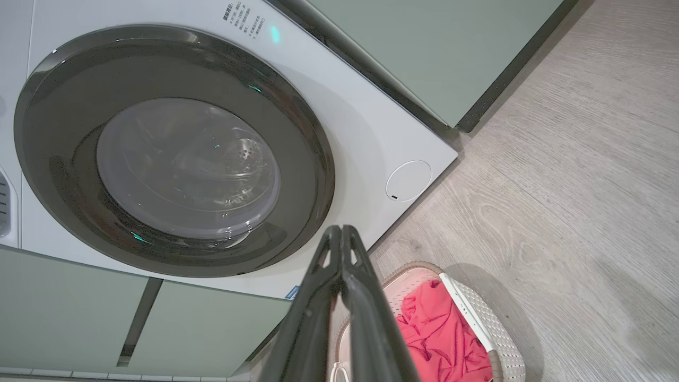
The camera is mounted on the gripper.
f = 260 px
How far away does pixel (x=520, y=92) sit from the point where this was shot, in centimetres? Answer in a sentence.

The z-distance from the camera to pixel (x=520, y=92) is 54.7 centimetres.

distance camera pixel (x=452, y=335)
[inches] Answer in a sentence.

The distance between the lens and pixel (x=452, y=335) is 16.1 inches.

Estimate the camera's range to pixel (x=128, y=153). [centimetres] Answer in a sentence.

From the lens, pixel (x=128, y=153) is about 43.8 centimetres away.

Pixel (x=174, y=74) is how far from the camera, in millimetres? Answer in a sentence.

From the viewpoint of this photo, pixel (x=174, y=74) is 353 millimetres away.

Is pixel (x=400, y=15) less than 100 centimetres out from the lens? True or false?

true

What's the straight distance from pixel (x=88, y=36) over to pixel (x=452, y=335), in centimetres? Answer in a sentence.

Measured in 3D, the distance from pixel (x=88, y=36) to pixel (x=452, y=335) is 66.0 centimetres.

